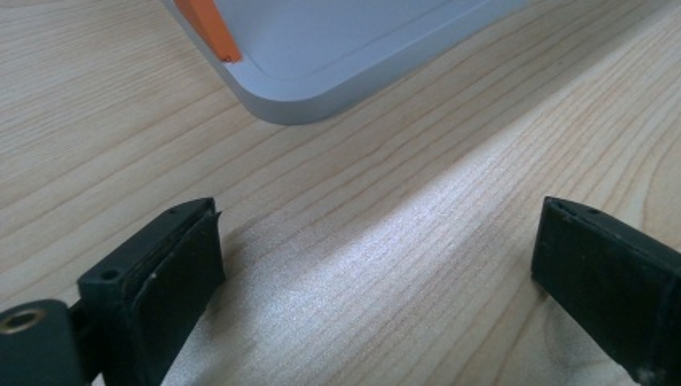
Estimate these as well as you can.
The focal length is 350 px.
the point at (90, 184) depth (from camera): 0.11 m
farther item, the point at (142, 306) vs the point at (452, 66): the point at (452, 66)
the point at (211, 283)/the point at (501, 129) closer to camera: the point at (211, 283)
